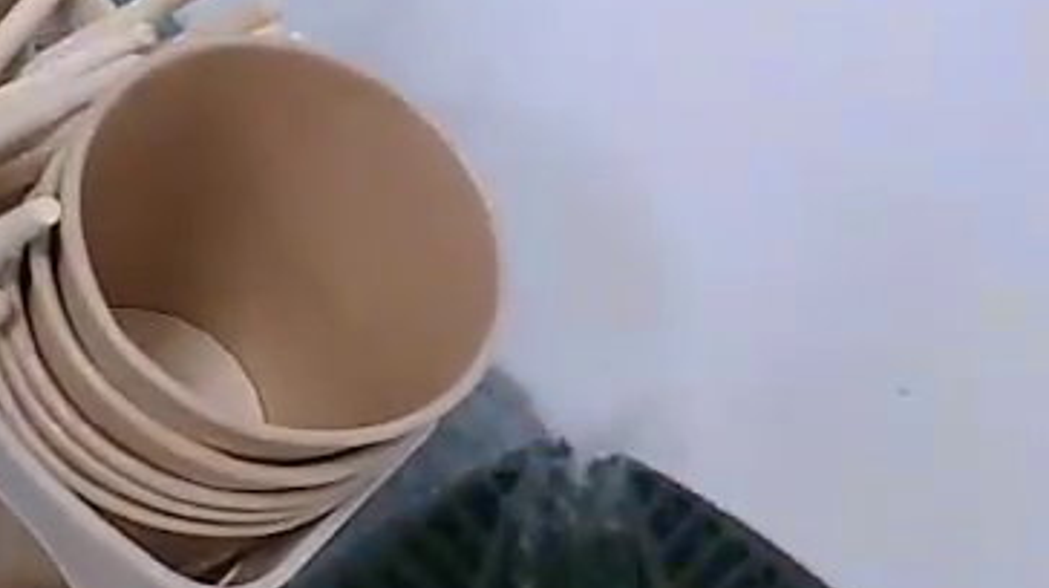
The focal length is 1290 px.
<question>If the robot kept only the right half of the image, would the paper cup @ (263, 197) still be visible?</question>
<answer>No</answer>
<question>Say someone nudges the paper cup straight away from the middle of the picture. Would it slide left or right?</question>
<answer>Left</answer>
